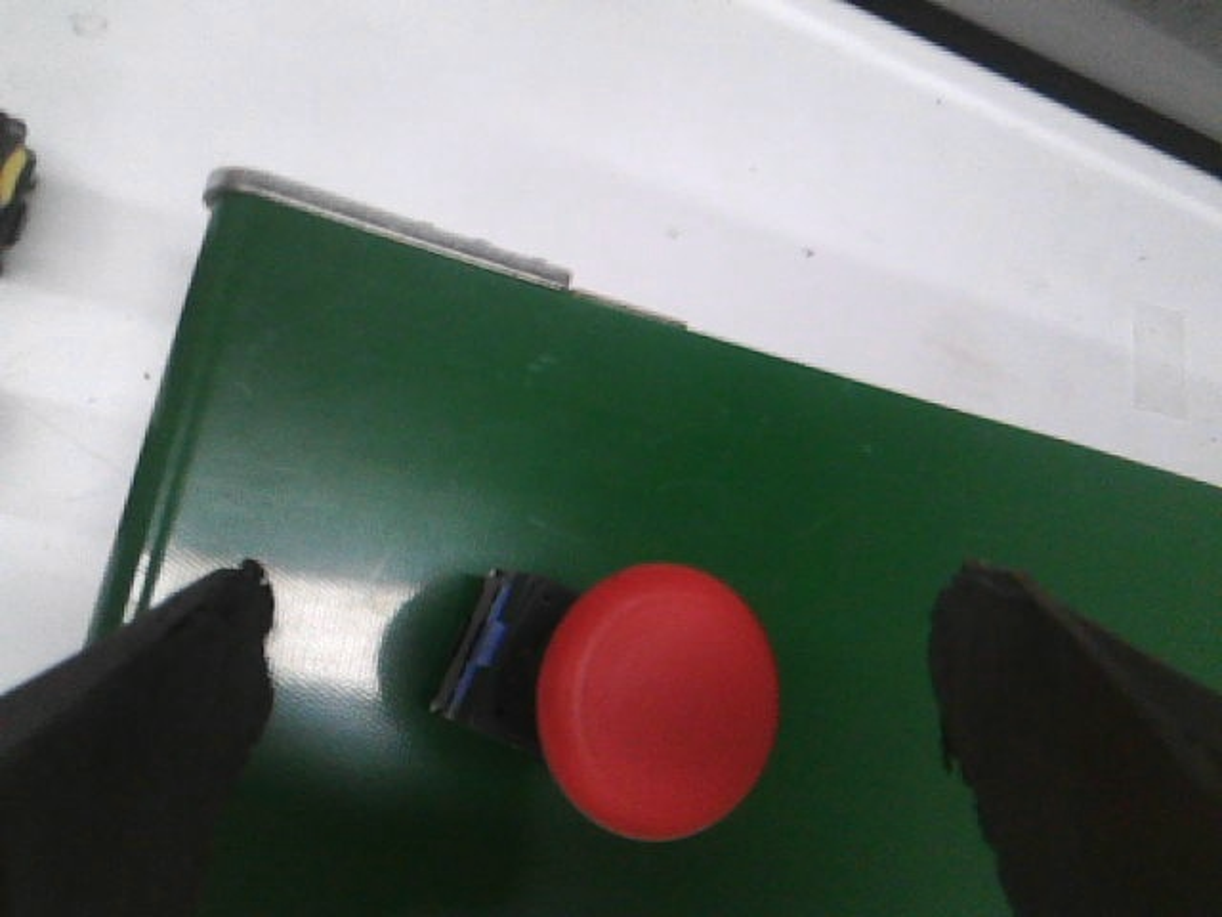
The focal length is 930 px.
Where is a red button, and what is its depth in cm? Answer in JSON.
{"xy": [659, 688], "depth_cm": 14.9}
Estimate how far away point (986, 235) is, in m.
0.373
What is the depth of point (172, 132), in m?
0.262
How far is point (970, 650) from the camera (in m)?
0.096
